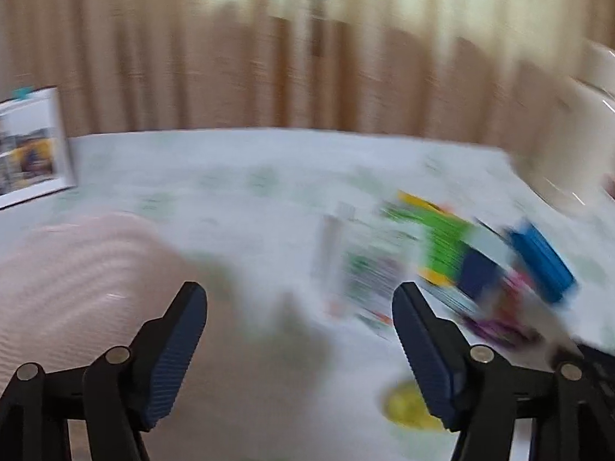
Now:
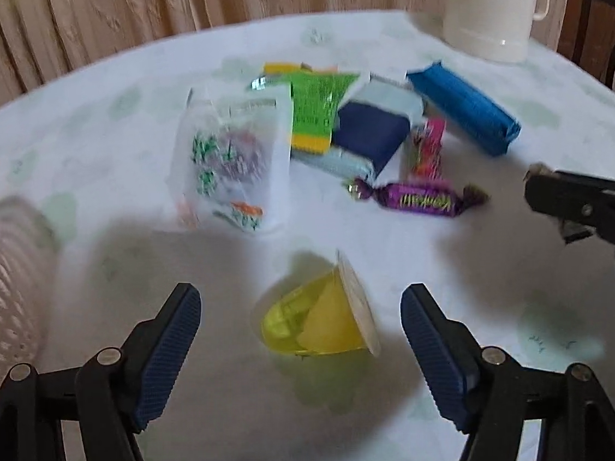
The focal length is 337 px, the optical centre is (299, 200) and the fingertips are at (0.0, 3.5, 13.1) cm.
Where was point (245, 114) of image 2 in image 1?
[391, 243]
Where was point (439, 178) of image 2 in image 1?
[514, 320]
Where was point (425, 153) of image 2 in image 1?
[508, 298]
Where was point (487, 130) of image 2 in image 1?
[553, 286]
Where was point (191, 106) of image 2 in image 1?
[346, 221]
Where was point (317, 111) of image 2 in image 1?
[446, 254]
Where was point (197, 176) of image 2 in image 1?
[349, 284]
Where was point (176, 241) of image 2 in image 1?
[323, 330]
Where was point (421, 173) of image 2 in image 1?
[503, 314]
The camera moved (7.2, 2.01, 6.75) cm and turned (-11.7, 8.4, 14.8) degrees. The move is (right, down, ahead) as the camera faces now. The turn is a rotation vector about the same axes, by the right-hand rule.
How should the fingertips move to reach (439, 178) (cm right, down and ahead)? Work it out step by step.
Same point in image 1: (514, 320)
Lens distortion: too large to triangulate
Estimated depth: about 19.3 cm
Right of the camera: about 8.5 cm
Down from the camera: about -1.4 cm
From the fingertips = (right, down, depth) - fingertips = (8.5, -1.4, 19.3) - (0.0, 3.5, 13.1) = (8.5, -4.9, 6.2) cm
Between the fingers? no
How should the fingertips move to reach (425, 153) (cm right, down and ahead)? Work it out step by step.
Same point in image 1: (508, 298)
Lens distortion: too large to triangulate
Estimated depth: about 20.4 cm
Right of the camera: about 8.0 cm
Down from the camera: about -3.0 cm
From the fingertips = (right, down, depth) - fingertips = (8.0, -3.0, 20.4) - (0.0, 3.5, 13.1) = (8.0, -6.5, 7.3) cm
Between the fingers? no
